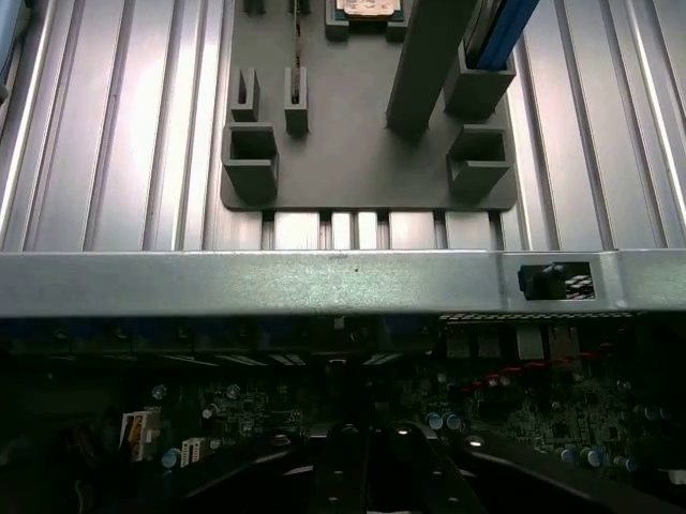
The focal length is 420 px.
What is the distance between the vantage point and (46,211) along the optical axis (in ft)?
0.93

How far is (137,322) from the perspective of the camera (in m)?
0.13

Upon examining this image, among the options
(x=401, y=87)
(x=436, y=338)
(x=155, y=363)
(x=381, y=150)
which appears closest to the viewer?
(x=436, y=338)

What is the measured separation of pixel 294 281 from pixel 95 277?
4.9 cm

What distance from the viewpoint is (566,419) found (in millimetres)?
240

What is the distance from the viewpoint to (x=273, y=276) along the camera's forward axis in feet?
0.35

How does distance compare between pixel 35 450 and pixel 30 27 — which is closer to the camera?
pixel 35 450

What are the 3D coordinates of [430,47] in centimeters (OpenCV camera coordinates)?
(5.0, -12.0, 23.5)

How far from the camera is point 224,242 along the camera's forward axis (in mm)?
284

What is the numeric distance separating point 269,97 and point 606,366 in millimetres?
288

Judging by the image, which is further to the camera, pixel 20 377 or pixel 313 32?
pixel 313 32

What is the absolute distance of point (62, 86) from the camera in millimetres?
314

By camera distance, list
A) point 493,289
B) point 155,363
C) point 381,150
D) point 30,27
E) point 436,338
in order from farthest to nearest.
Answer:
point 30,27 → point 381,150 → point 155,363 → point 436,338 → point 493,289

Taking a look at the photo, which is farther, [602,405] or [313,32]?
[313,32]

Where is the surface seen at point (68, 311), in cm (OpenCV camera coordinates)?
(-6.7, 1.2, 10.2)

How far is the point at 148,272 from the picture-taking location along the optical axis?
10.5 cm

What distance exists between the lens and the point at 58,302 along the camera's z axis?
0.10m

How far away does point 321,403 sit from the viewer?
0.786ft

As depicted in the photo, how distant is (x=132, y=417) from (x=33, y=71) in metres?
0.28

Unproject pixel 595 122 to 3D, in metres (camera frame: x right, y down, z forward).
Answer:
(0.197, -0.109, 0.325)

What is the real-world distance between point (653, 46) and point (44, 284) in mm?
456

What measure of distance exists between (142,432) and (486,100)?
0.997 feet

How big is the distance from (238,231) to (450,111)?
18.1 cm
